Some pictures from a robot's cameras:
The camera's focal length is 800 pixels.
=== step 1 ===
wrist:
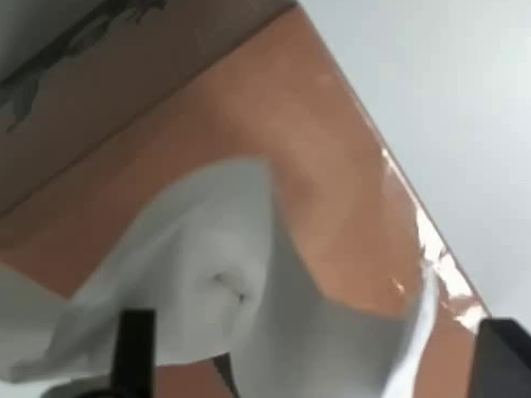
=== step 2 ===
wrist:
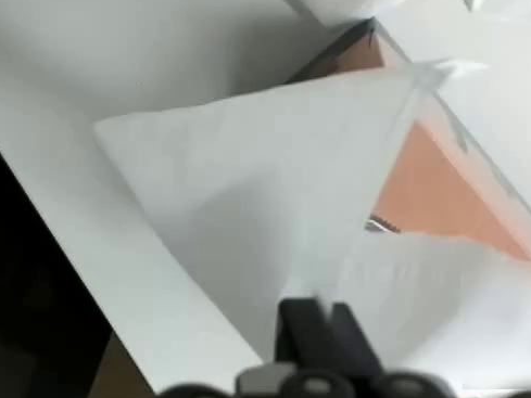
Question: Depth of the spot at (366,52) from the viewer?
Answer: 0.452 meters

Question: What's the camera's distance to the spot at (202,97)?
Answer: 0.514 meters

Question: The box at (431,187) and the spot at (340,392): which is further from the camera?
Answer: The box at (431,187)

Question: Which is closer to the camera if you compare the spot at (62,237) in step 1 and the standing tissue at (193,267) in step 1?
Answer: The standing tissue at (193,267) in step 1

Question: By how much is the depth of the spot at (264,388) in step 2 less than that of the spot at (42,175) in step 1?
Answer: 0.061 meters

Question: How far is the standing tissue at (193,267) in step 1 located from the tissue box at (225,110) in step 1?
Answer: 0.045 meters

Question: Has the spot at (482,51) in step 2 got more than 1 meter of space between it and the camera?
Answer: Nope

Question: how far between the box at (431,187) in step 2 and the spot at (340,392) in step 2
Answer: 0.292 meters

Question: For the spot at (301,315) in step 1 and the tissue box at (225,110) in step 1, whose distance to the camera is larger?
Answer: The tissue box at (225,110) in step 1

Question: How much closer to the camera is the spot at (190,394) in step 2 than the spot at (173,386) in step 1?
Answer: 0.108 meters

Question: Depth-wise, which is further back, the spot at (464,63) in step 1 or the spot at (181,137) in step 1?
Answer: The spot at (464,63) in step 1

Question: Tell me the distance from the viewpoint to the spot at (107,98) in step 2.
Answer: 0.518 meters

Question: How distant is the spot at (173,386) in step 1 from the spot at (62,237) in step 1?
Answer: 0.059 meters

